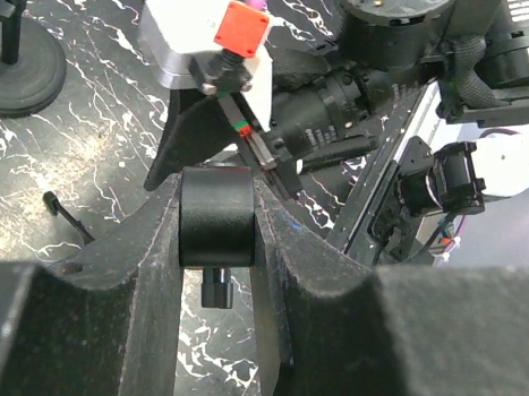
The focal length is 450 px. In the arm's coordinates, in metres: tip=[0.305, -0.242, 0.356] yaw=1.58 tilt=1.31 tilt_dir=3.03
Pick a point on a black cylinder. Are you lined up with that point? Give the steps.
Black cylinder: at (216, 221)
Where the gripper would land if it went straight down: (217, 187)
Error right in the image ≈ -0.009 m
Error up in the image ≈ -0.017 m
Image right, in the arm's axes = (cos(yaw), sin(yaw)) = (cos(1.58), sin(1.58)) = (-0.009, 1.000)
Image up, in the arm's axes = (-sin(yaw), cos(yaw)) = (-1.000, -0.009)
Move = error right × image right + error up × image up = -0.009 × (-0.009, 1.000) + (-0.017) × (-1.000, -0.009) = (0.017, -0.009) m
New position = tip + move = (0.305, -0.242) + (0.017, -0.009) = (0.322, -0.251) m
Length of the move = √(0.017² + (-0.009)²) = 0.019 m
Lined up (within 0.02 m)? 0.019 < 0.02, so yes
